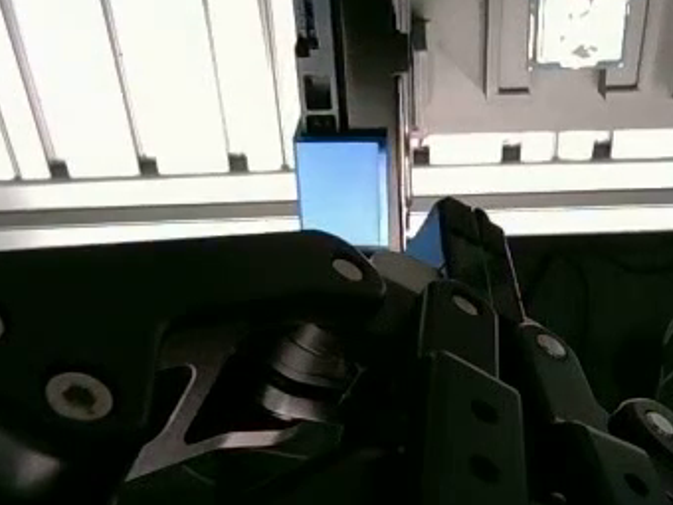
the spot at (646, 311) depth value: 54 in.
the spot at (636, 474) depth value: 4 in.
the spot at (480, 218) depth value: 7 in.
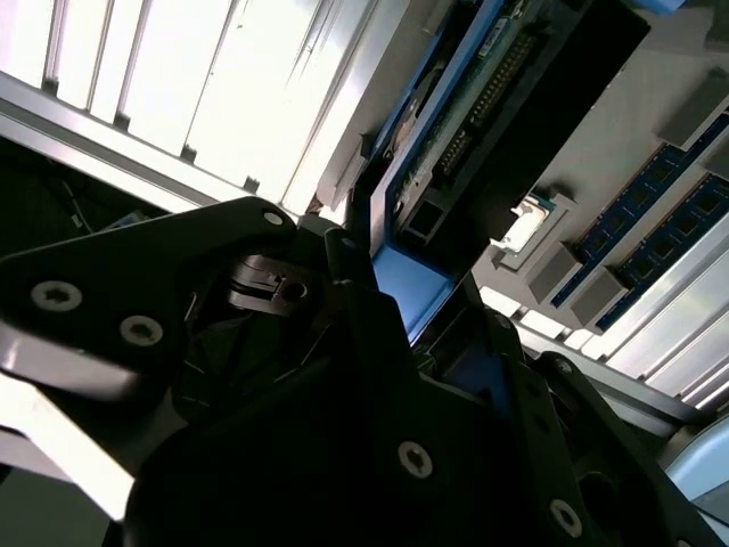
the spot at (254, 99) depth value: 10 in.
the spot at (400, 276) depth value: 5 in.
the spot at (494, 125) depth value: 4 in.
